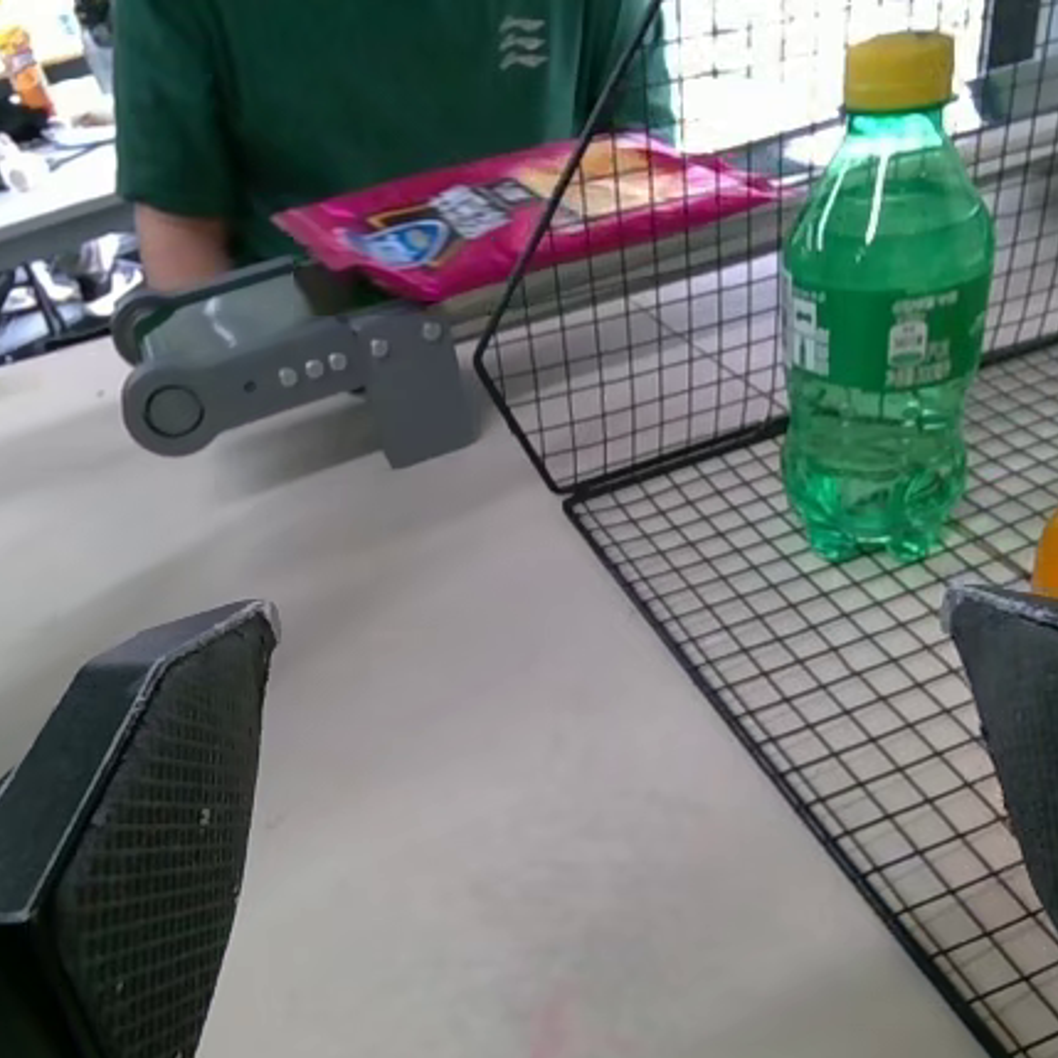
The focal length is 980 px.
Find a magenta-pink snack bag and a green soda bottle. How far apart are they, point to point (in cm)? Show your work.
Magenta-pink snack bag: pixel (435, 235), depth ~ 44.8 cm
Green soda bottle: pixel (889, 252), depth ~ 28.7 cm
Offset in the image plane ~ 16.1 cm
Depth offset = 44.8 - 28.7 = 16.1 cm
Distance = sqrt(offset in the image plane**2 + depth offset**2) = sqrt(16.1**2 + 16.1**2) = 22.8 cm
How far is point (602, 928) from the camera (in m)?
0.244
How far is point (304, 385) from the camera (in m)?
0.411
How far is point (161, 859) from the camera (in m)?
0.071
